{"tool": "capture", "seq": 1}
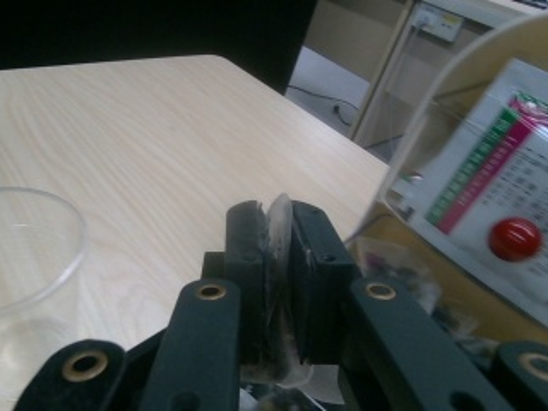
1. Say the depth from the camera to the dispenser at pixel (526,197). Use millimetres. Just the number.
150
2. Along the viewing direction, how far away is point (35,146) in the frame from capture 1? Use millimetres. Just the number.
319
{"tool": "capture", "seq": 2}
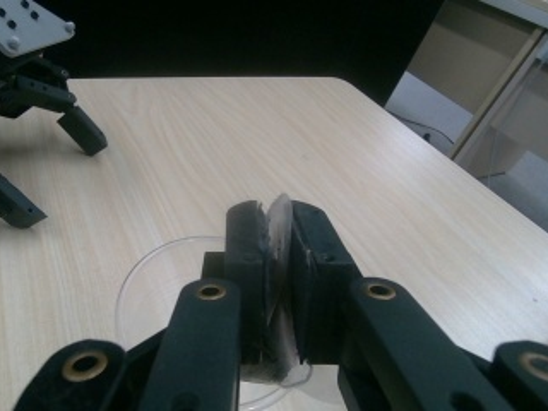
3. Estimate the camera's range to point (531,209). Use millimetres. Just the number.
1642
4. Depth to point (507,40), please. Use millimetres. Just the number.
1302
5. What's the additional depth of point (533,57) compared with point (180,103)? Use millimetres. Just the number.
878
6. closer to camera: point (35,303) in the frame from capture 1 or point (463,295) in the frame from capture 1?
point (35,303) in the frame from capture 1
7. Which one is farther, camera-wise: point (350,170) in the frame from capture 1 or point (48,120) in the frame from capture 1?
point (350,170) in the frame from capture 1
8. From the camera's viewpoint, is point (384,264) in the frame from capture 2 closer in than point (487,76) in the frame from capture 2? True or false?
True.
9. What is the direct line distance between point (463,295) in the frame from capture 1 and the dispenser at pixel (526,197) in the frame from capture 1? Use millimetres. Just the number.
71
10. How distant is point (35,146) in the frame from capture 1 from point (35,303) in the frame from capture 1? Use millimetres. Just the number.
251
